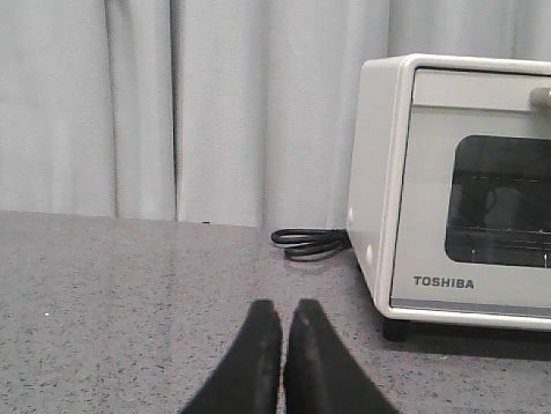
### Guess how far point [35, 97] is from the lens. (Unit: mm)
About 688 millimetres

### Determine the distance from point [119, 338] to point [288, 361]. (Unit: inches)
About 12.9 inches

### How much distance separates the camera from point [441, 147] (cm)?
About 37.4 centimetres

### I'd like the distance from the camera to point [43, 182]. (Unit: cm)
About 70.5 centimetres

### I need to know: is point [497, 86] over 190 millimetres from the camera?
Yes

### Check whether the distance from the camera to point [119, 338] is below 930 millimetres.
Yes

